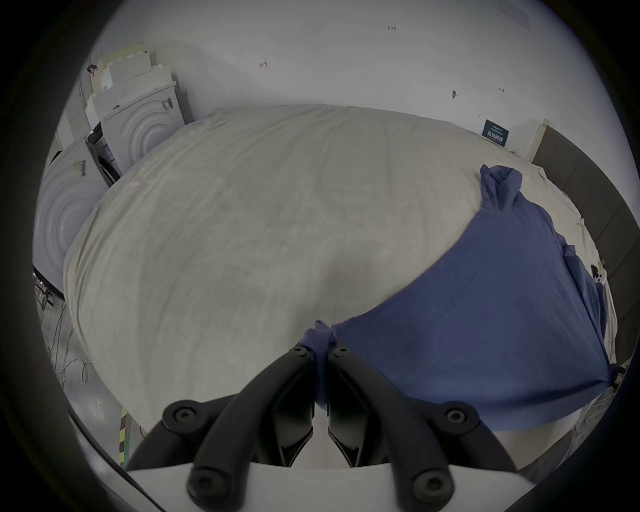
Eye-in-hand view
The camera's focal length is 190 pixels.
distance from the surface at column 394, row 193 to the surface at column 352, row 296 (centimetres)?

Around 17.4 centimetres, point to point.

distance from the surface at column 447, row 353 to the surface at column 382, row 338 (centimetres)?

Around 6.6 centimetres, point to point.

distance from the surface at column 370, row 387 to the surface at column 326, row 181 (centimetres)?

Around 26.5 centimetres, point to point.

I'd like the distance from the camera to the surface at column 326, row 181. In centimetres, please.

26.9 centimetres, roughly.

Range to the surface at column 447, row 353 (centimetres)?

The camera is 13.0 centimetres from the surface at column 447, row 353.

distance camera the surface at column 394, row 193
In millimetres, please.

253 millimetres.

